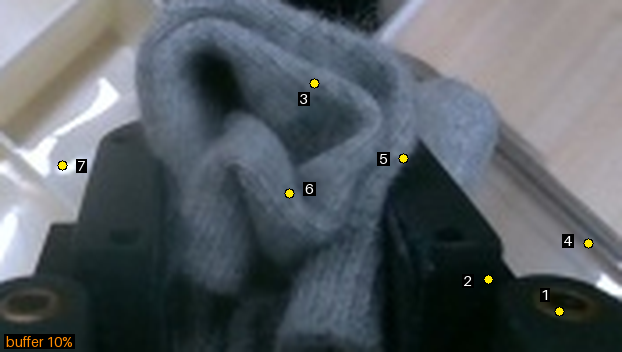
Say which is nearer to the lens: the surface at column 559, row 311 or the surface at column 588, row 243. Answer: The surface at column 559, row 311 is closer to the camera.
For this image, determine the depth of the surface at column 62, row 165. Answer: That's 23.6 cm.
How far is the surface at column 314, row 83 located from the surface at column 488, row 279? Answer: Approximately 2.9 cm.
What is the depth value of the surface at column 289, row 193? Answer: Approximately 8.6 cm.
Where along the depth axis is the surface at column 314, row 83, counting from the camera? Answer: 9.0 cm, roughly.
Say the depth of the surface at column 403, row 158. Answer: 9.2 cm.
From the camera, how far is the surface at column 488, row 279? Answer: Depth: 7.9 cm.
